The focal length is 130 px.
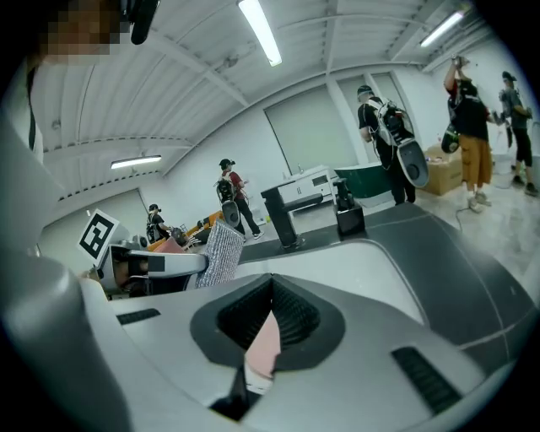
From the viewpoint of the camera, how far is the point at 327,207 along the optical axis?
241.4cm

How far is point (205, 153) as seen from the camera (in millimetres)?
3123

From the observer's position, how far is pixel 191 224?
4.126 metres

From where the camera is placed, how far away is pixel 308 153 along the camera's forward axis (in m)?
2.654

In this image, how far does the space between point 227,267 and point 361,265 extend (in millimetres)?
267

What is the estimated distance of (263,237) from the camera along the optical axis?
2.402 meters

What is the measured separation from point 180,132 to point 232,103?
1.409 metres

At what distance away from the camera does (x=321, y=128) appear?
2.393 meters

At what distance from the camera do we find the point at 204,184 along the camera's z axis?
11.296ft

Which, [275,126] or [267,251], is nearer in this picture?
[267,251]

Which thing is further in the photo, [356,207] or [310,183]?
[310,183]

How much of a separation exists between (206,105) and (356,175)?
3.160 m

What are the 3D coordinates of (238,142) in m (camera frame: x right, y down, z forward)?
(-0.798, -1.783, 2.849)

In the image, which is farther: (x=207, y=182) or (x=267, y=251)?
(x=207, y=182)

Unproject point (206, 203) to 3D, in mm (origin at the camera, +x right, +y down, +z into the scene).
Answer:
(-1975, -326, 3658)

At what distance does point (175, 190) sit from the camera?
3.768 m

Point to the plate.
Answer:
[266, 346]

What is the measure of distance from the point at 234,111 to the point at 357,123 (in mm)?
2720
